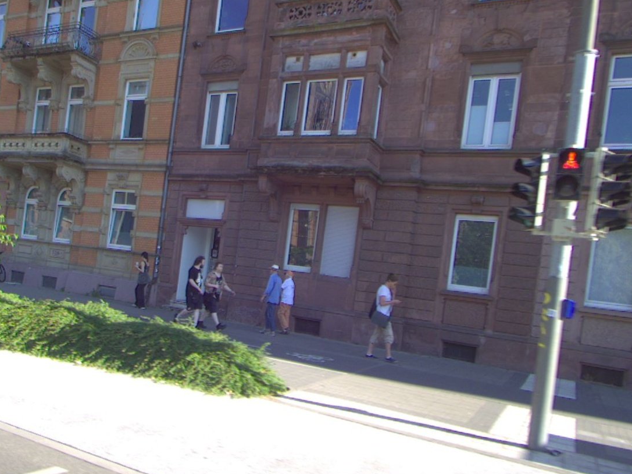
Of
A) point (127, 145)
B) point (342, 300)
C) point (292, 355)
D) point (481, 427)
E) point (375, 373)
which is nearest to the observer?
point (481, 427)

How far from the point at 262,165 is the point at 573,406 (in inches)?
368

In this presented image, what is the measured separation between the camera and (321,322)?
15.8 meters

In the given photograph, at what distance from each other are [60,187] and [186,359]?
15688mm

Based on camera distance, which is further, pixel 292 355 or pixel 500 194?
pixel 500 194

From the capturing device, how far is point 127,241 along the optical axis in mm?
19472

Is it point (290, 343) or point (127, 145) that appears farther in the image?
point (127, 145)

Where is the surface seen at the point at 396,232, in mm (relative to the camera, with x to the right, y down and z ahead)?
(2018, -77, 15417)

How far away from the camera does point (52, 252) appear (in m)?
20.5

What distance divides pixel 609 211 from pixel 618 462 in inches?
105

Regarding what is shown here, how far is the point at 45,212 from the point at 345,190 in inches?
470

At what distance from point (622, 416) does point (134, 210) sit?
15059mm

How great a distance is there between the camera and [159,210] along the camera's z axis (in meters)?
18.6

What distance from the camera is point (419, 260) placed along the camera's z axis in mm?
15335

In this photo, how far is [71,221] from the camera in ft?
78.3

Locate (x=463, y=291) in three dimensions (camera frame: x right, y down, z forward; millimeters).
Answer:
(3651, 1343, 15061)

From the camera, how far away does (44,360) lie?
770 cm

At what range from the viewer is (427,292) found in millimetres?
15160

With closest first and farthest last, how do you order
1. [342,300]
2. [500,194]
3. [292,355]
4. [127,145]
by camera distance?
[292,355], [500,194], [342,300], [127,145]

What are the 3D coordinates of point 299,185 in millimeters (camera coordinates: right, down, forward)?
(-527, -1394, 16533)

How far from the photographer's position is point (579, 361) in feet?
44.9

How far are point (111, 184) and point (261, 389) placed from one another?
14.2m

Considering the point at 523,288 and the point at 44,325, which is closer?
the point at 44,325
